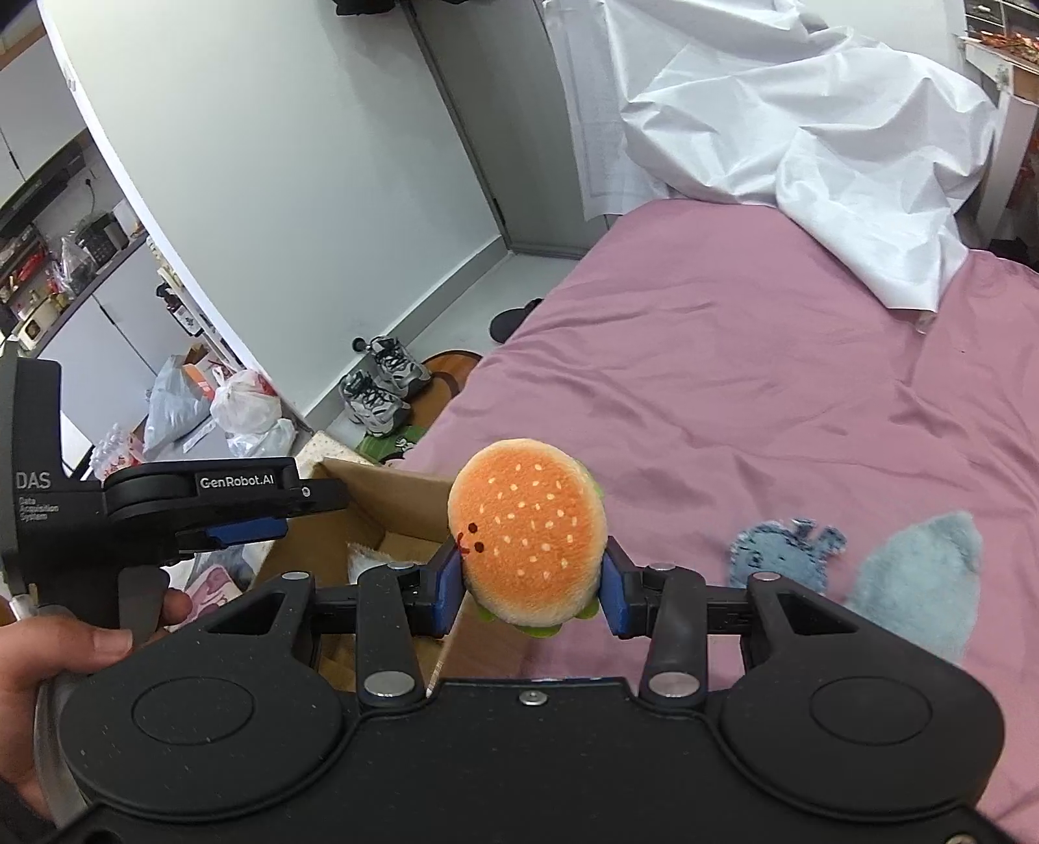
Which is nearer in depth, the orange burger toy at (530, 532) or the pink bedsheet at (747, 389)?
The orange burger toy.
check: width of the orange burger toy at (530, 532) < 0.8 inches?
No.
